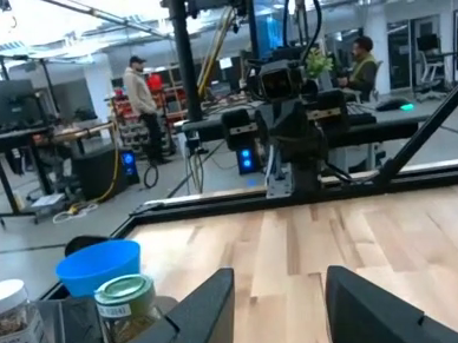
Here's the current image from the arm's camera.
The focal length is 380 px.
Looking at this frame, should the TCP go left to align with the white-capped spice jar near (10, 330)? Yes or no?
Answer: yes
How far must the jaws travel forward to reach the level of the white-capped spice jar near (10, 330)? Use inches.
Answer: roughly 6.6 in
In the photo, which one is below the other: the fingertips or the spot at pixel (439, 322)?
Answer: the spot at pixel (439, 322)
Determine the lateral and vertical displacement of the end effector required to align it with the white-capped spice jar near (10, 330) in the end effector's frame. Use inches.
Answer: left: 8.2 in, then down: 5.7 in
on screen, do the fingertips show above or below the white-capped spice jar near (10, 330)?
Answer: above
